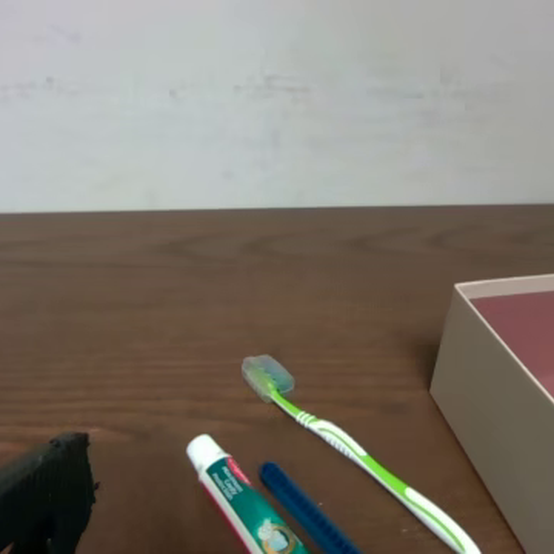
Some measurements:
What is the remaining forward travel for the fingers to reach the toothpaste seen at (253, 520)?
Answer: 9.5 centimetres
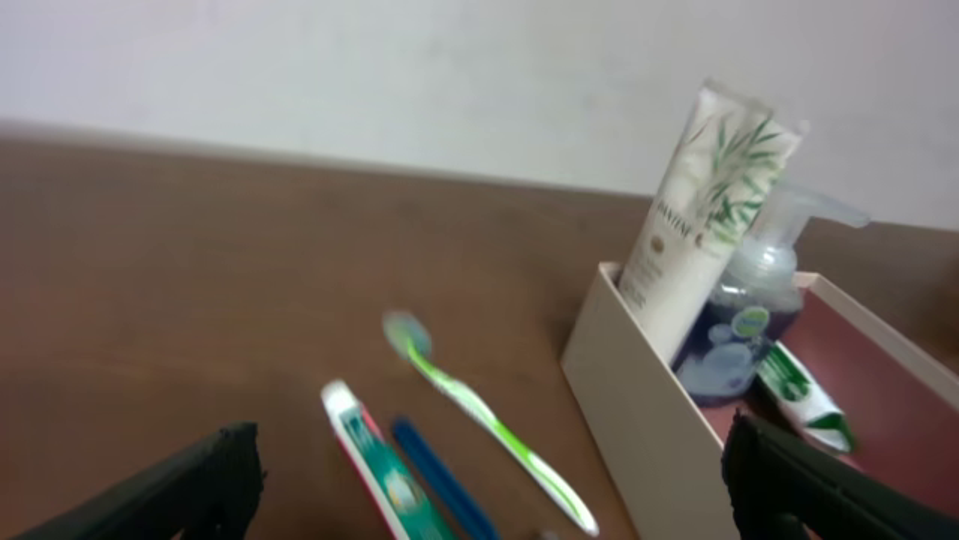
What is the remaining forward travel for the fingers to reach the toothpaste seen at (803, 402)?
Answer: 17.4 centimetres
